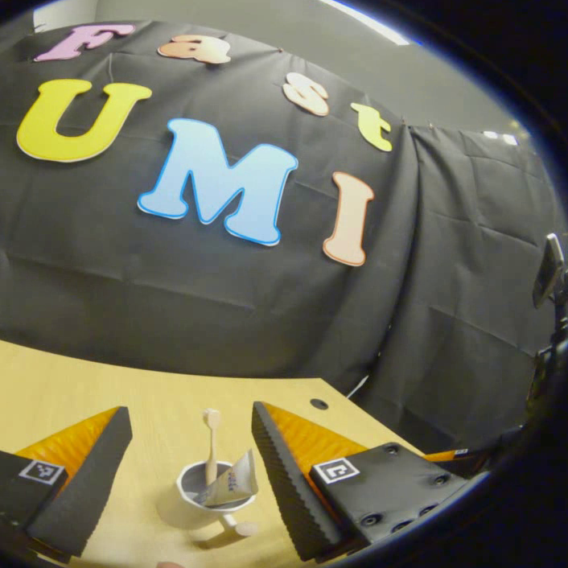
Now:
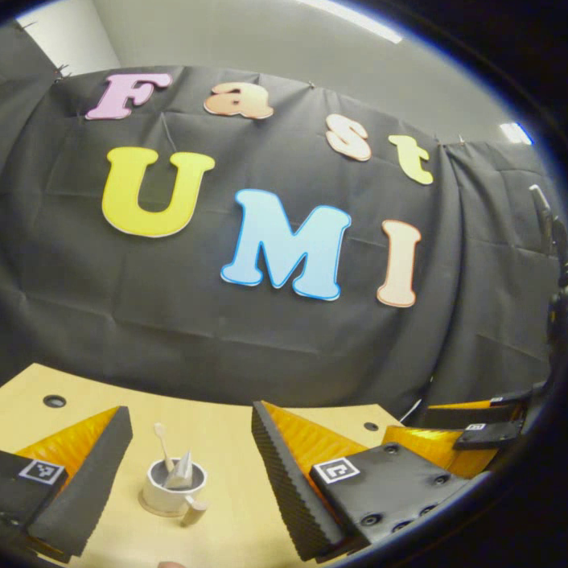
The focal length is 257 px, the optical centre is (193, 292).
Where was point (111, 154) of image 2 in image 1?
[44, 85]
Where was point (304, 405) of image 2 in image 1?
[235, 374]
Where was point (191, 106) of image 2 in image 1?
[143, 49]
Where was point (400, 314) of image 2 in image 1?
[348, 274]
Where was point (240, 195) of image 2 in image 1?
[173, 123]
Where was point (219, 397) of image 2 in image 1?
[127, 358]
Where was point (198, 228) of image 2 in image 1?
[119, 156]
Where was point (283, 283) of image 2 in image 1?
[213, 219]
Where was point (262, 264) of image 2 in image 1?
[189, 194]
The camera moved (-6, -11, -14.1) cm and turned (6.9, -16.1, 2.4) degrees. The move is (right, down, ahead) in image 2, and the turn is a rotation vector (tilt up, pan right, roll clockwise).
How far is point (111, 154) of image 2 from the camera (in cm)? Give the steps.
In image 1: (44, 85)
Lens distortion: too large to triangulate
Depth ≈ 76.4 cm
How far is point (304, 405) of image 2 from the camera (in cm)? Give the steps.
In image 1: (235, 374)
Lens distortion: too large to triangulate
Depth ≈ 82.4 cm
